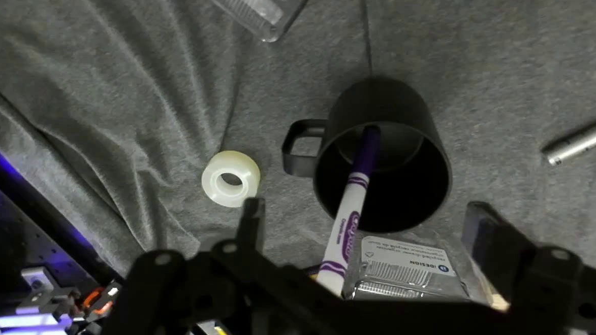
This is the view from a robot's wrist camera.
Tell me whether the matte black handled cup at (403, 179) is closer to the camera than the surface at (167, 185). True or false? True.
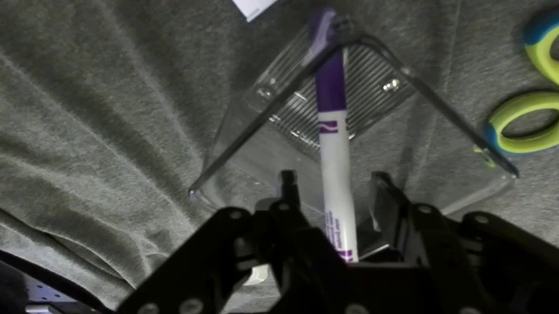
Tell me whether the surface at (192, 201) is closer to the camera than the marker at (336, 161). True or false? False.
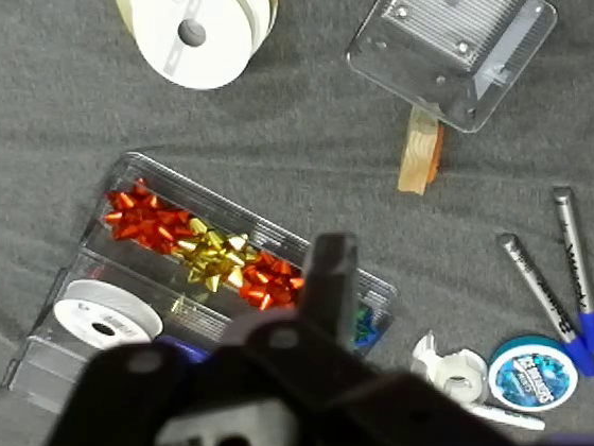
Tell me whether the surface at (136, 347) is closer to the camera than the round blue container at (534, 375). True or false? True.
